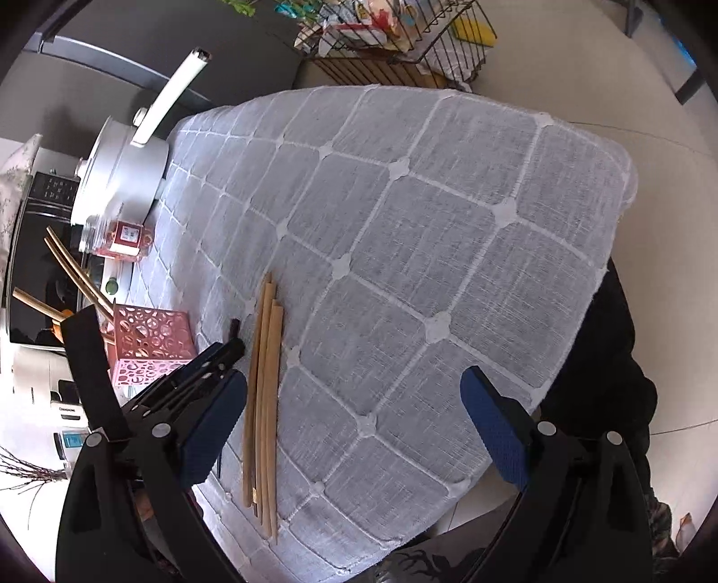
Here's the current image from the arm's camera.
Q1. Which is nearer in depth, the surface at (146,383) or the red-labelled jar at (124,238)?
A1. The surface at (146,383) is nearer the lens.

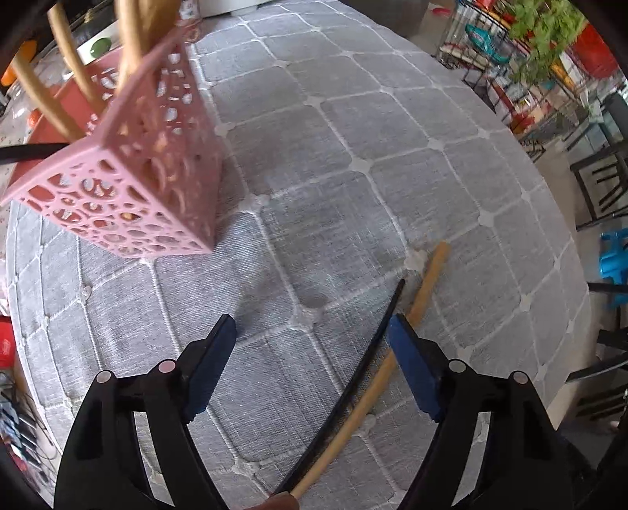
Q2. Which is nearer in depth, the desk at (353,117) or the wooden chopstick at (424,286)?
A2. The wooden chopstick is nearer the lens.

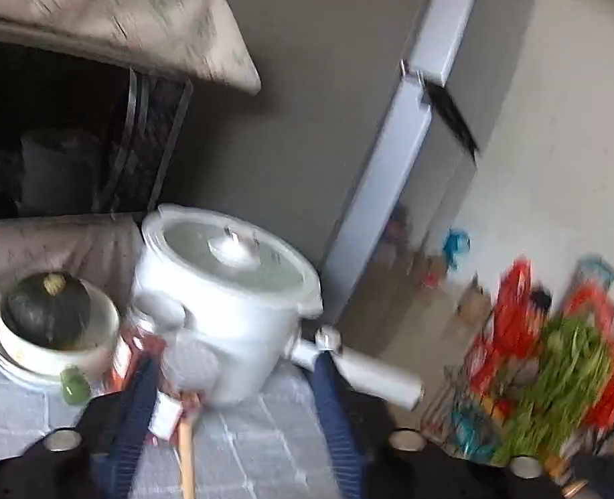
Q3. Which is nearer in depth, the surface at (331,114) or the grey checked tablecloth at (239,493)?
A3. The grey checked tablecloth at (239,493) is nearer the lens.

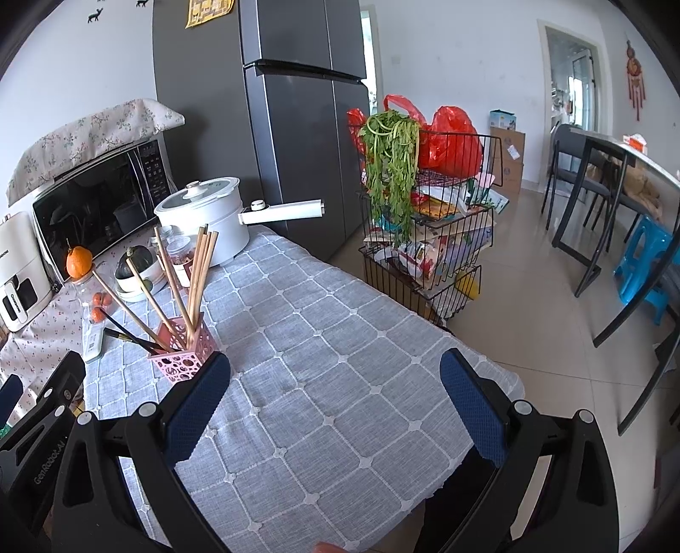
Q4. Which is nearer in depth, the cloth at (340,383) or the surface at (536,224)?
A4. The cloth at (340,383) is nearer the lens.

